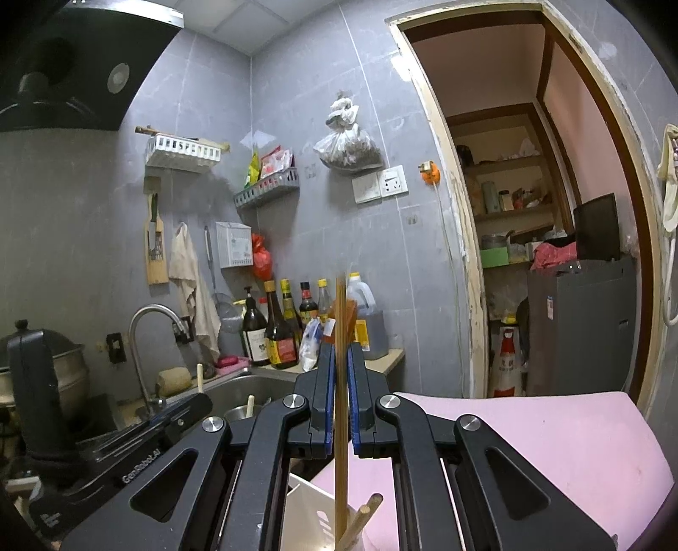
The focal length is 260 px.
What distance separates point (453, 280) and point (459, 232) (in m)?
0.14

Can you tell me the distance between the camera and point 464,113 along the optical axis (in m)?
1.54

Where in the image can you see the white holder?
(309, 508)

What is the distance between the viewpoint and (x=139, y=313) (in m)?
0.47

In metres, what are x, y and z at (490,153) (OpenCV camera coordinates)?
(1.208, -1.019, 1.603)

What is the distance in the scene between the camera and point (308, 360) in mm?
720

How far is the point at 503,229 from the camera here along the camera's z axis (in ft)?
5.33

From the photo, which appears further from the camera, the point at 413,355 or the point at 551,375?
the point at 551,375

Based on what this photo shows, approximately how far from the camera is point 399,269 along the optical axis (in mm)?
756

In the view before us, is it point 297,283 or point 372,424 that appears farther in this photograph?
point 297,283

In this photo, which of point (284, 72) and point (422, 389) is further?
point (284, 72)

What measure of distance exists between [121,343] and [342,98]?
106.0 centimetres

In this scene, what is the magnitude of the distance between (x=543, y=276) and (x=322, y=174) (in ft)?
3.52

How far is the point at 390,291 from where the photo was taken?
77.6 cm

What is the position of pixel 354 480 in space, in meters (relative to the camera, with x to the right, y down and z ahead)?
(0.024, 0.252, 0.262)

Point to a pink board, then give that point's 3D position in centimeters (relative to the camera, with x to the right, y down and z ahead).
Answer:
(529, 445), at (25.4, 21.3, 21.9)

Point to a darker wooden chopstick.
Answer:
[340, 313]

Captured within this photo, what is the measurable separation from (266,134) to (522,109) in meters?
1.92

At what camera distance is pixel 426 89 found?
63.3 centimetres

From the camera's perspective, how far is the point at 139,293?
23.62 inches
